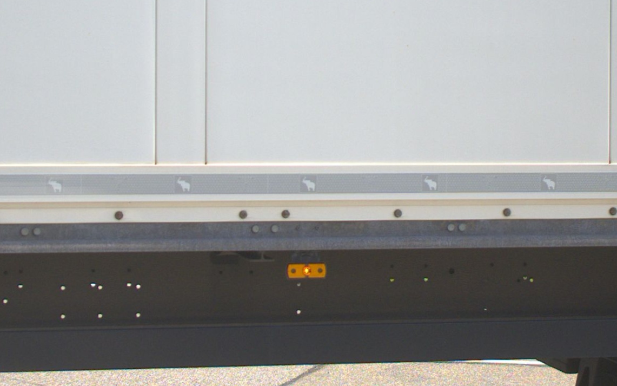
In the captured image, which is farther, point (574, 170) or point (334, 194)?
point (574, 170)

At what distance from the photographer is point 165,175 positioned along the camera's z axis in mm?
4975

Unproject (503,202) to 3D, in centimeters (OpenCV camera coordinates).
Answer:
(51, 3, 484)

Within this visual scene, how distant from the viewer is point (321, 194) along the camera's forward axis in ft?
15.4

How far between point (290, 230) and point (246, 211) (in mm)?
348

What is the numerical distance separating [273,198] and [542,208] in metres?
0.70

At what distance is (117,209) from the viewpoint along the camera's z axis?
15.2ft

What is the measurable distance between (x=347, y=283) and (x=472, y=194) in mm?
396

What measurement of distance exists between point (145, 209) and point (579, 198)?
1.15 metres

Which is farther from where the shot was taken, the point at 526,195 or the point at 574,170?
the point at 574,170

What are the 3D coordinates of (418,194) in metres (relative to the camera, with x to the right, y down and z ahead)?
(0.28, 0.00, 4.78)

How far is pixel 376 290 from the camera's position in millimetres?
4811

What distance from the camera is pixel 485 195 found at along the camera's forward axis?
481 cm

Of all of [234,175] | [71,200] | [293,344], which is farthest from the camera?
[293,344]

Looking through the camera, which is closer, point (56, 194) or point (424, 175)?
point (56, 194)

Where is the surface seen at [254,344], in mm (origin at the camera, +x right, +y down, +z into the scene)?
(-208, 581, 7205)

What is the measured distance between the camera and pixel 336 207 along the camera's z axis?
15.5ft

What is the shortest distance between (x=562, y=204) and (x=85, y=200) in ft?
4.12

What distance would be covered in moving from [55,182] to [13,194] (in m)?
0.33

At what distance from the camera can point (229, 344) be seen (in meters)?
7.21

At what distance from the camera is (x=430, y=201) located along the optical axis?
189 inches

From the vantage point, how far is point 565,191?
4952mm

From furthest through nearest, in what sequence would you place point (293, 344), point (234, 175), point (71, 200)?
point (293, 344), point (234, 175), point (71, 200)
